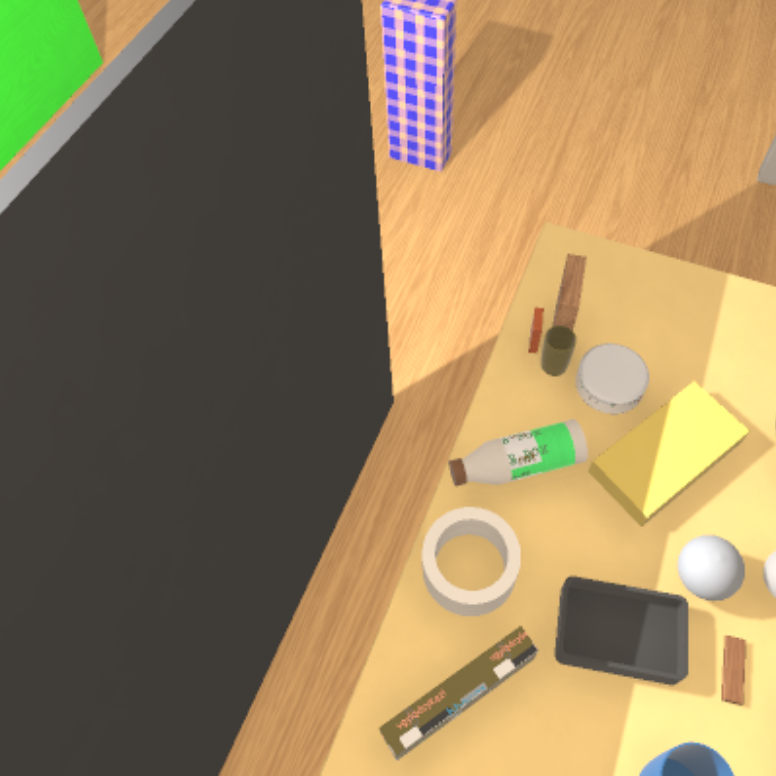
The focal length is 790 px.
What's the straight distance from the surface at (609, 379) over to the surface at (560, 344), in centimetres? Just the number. 7.8
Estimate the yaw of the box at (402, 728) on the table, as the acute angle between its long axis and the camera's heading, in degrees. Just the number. 62
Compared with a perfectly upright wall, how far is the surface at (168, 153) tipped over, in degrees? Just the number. 0
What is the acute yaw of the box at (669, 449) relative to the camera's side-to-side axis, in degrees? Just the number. 36
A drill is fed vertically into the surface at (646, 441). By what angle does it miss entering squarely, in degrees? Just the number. 0
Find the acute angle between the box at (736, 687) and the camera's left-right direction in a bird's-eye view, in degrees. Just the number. 74
